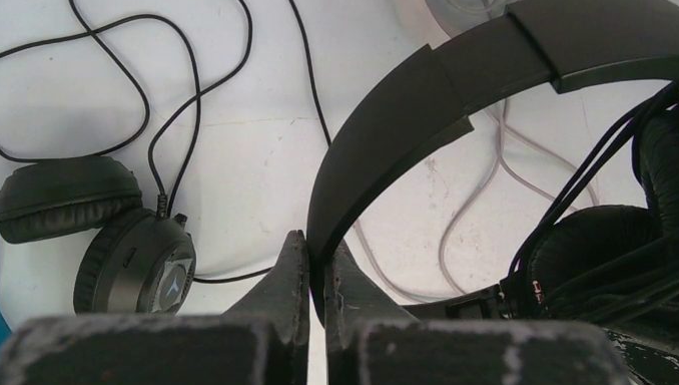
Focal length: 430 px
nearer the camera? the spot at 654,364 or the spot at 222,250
the spot at 654,364

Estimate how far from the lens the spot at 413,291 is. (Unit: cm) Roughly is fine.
roughly 41 cm

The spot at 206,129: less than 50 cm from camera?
yes

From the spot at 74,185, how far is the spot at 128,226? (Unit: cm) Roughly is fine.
roughly 5 cm

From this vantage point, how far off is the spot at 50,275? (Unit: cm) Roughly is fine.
roughly 38 cm

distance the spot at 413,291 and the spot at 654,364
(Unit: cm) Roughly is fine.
roughly 27 cm

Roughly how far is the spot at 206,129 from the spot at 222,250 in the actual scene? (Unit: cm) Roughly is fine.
roughly 11 cm

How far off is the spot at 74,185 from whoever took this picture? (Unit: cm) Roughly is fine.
roughly 30 cm

